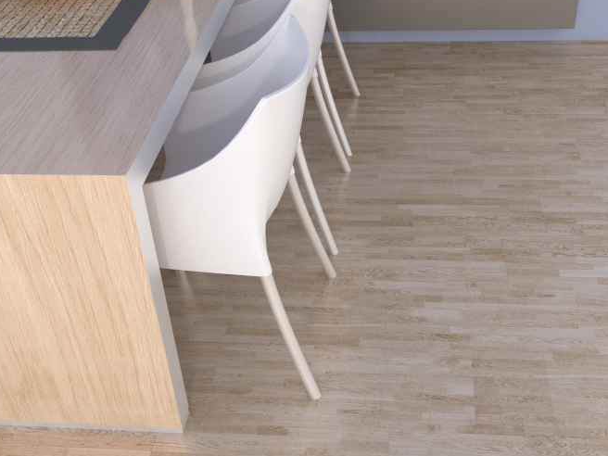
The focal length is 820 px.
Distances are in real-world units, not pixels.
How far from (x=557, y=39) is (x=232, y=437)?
2.56 meters

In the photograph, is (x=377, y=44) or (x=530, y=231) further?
(x=377, y=44)

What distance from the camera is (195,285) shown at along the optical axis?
241cm

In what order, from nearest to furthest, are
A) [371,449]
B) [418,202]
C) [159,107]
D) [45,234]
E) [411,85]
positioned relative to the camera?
[45,234], [159,107], [371,449], [418,202], [411,85]

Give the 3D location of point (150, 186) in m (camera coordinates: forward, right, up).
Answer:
(1.74, -0.32, 0.09)

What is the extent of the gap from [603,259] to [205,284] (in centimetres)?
117

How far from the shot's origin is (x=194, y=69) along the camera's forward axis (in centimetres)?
201

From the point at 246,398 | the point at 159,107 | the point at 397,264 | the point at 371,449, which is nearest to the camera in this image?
the point at 159,107

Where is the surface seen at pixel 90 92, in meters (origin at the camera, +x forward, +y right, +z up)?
(1.84, -0.47, 0.30)

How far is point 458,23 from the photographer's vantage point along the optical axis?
143 inches

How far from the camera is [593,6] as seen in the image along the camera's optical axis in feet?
11.8

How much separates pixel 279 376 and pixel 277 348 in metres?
0.11

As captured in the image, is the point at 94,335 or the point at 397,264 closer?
the point at 94,335

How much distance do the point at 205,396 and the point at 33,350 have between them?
1.44ft

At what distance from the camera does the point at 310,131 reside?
3.14 metres

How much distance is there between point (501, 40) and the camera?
12.2 ft

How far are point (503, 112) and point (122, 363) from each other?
76.0 inches

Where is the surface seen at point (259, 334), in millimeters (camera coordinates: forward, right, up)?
(2218, -122, -288)

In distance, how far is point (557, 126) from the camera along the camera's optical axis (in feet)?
10.0

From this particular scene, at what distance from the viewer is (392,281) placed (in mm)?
2370

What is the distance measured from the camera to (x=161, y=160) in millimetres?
3018

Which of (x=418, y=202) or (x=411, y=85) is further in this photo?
(x=411, y=85)

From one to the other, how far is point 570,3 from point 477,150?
1.02 meters
